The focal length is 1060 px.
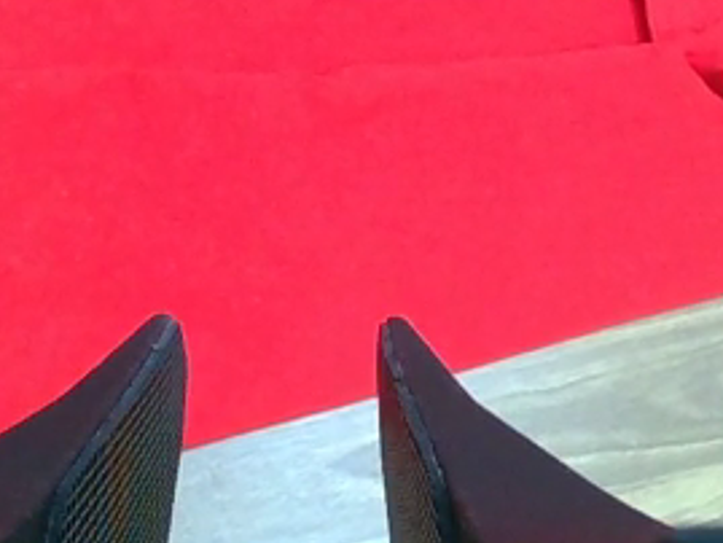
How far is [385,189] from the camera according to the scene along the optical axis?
35.4cm

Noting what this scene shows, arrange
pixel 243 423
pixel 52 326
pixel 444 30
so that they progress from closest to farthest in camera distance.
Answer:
pixel 52 326 < pixel 243 423 < pixel 444 30

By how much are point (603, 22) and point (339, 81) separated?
0.437 ft

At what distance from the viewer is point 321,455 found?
33.1cm

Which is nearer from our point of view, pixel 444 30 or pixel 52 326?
pixel 52 326

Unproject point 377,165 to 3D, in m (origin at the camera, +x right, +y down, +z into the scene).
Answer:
(0.005, -0.036, 0.353)

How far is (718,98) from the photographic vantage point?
1.450ft

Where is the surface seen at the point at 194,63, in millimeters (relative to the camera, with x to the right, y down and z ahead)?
(-53, -66, 327)

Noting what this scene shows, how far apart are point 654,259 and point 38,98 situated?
0.239 metres

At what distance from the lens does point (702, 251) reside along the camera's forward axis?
1.394 feet

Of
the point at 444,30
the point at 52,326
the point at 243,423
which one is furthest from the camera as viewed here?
the point at 444,30

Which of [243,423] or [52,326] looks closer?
[52,326]

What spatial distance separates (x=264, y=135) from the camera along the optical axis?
0.334 meters

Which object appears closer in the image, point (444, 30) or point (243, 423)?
point (243, 423)

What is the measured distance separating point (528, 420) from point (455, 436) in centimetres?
28.1

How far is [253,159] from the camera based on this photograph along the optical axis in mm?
330

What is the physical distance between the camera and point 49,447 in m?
0.097

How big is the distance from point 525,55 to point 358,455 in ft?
0.543

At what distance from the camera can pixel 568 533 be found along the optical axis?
78 mm

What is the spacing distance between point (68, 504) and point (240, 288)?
236 mm

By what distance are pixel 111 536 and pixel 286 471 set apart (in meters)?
0.229

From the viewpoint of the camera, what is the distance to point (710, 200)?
431 mm

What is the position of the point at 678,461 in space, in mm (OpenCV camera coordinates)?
(120, 72, 409)
